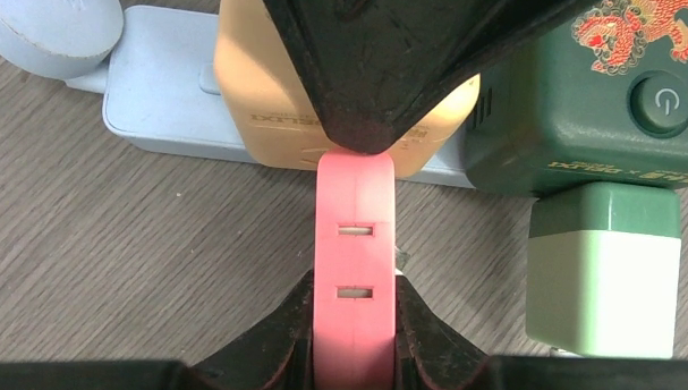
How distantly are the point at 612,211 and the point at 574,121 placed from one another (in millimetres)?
31

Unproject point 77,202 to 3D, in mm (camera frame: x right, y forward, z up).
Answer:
(-95, 178, -3)

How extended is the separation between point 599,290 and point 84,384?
0.384ft

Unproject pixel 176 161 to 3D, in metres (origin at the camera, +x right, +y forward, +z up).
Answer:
(-0.061, 0.183, 0.012)

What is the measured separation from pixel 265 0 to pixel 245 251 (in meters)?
0.12

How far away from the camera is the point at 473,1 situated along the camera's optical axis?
0.07m

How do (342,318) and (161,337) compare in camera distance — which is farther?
(161,337)

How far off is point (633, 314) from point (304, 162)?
0.09 meters

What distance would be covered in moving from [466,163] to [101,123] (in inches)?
5.17

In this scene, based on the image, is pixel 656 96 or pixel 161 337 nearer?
pixel 656 96

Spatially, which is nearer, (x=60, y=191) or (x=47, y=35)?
(x=47, y=35)

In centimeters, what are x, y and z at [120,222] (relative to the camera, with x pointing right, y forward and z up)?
(-8.0, 17.8, -1.0)

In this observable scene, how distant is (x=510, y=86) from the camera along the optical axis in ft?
0.39

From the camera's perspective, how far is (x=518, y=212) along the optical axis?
189mm

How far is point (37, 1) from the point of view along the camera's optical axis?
140mm

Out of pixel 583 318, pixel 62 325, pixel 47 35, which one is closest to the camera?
pixel 583 318

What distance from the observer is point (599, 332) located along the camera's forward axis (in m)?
0.12

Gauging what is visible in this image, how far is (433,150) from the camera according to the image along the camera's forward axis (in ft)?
0.41

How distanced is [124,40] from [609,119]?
142 millimetres

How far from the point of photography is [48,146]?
0.18 metres

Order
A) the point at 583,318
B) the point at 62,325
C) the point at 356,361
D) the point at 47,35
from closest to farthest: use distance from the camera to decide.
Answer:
the point at 356,361
the point at 583,318
the point at 47,35
the point at 62,325

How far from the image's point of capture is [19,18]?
0.451ft

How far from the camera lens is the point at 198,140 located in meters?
0.16
